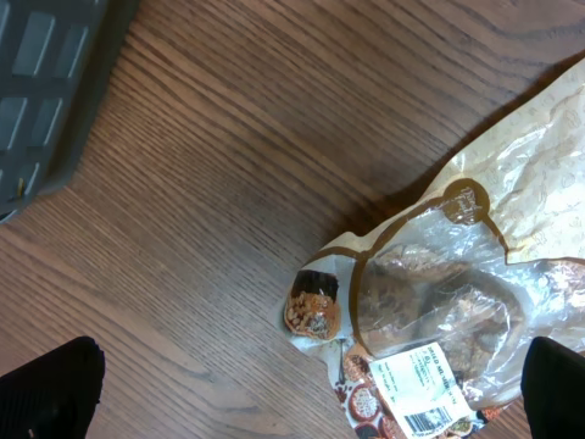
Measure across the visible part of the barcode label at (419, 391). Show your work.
True size ~ 3.9 cm
Edge pixels: (389, 407), (453, 375)
Size in pixels = sqrt((453 - 389)**2 + (407 - 375)**2) = 72 px
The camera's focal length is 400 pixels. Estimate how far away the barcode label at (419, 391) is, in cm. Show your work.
Depth = focal length * true size / size in pixels = 400 * 3.9 / 72 = 21.7 cm
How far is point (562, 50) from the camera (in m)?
0.194
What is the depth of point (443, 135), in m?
0.213
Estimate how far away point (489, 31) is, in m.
0.199
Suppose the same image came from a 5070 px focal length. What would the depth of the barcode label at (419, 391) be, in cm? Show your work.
Depth = focal length * true size / size in pixels = 5070 * 3.9 / 72 = 274.6 cm
